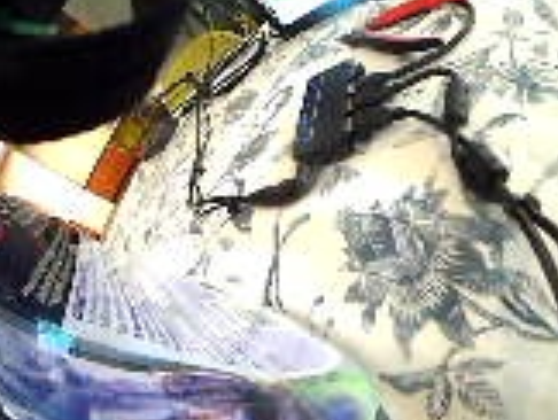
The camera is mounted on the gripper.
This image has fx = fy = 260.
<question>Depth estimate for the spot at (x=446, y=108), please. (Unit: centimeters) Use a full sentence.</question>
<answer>The distance between the lens and the spot at (x=446, y=108) is 11.3 centimeters.</answer>
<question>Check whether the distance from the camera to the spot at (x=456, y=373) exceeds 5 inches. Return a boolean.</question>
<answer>False</answer>
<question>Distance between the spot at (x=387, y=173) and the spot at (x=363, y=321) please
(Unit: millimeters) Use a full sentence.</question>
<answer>In the real scene, the spot at (x=387, y=173) and the spot at (x=363, y=321) are separated by 78 millimeters, point to point.</answer>
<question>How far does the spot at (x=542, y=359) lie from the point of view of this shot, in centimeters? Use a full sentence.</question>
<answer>From the viewpoint of this photo, the spot at (x=542, y=359) is 4.9 centimeters away.</answer>
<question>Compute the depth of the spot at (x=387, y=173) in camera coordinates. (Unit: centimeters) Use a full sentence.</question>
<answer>In camera coordinates, the spot at (x=387, y=173) has a depth of 13.2 centimeters.</answer>
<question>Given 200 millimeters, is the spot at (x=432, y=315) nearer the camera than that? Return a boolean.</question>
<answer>True</answer>
